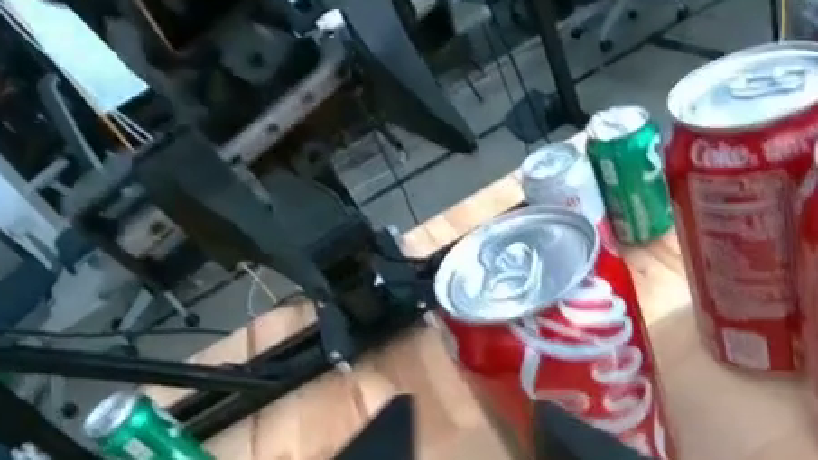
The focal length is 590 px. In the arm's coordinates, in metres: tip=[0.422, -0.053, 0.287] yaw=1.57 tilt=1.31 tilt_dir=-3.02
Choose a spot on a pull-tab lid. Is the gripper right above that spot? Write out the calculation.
Pull-tab lid: at (764, 83)
Spot straight below the gripper: below the image
Gap right in the image ≈ 0.104 m
Gap up in the image ≈ 0.130 m
Image right, in the arm's axes = (cos(yaw), sin(yaw)) = (cos(1.57), sin(1.57)) = (0.001, 1.000)
Image up, in the arm's axes = (-sin(yaw), cos(yaw)) = (-1.000, 0.001)
Move = gap right * image right + gap up * image up = 0.104 * (0.001, 1.000) + 0.130 * (-1.000, 0.001) = (-0.130, 0.104) m
Target = tip + move = (0.422, -0.053) + (-0.130, 0.104) = (0.292, 0.051) m
Distance to move = sqrt((-0.130)^2 + 0.104^2) = 0.166 m
Lined up (within 0.02 m)? 0.166 >= 0.02, so no
